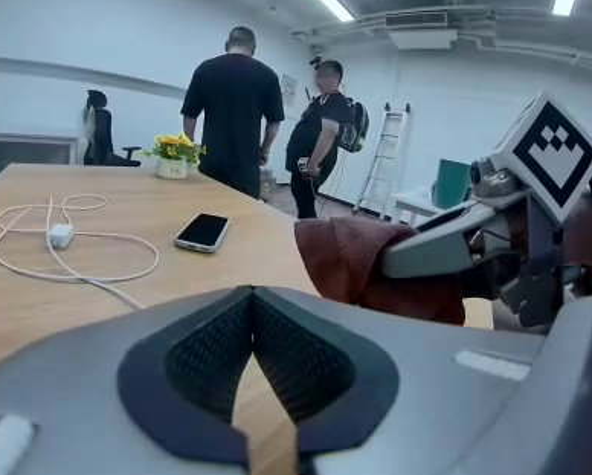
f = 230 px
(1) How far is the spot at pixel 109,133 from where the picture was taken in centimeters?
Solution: Relative to the camera, the spot at pixel 109,133 sits at a depth of 161 cm.
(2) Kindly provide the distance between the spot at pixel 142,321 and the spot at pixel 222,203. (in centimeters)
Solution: As the crow flies, the spot at pixel 142,321 to the spot at pixel 222,203 is 61 cm.
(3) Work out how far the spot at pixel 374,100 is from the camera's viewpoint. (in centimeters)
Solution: The range from the camera to the spot at pixel 374,100 is 351 cm.
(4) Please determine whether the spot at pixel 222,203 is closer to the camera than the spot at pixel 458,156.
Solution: Yes.
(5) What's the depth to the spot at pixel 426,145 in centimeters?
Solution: From the viewpoint of this photo, the spot at pixel 426,145 is 329 cm away.
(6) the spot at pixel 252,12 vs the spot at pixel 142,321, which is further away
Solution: When the spot at pixel 252,12 and the spot at pixel 142,321 are compared by camera distance, the farther is the spot at pixel 252,12.
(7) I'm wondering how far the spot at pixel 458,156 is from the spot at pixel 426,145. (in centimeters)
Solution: Going straight from the spot at pixel 426,145 to the spot at pixel 458,156 covers 51 cm.
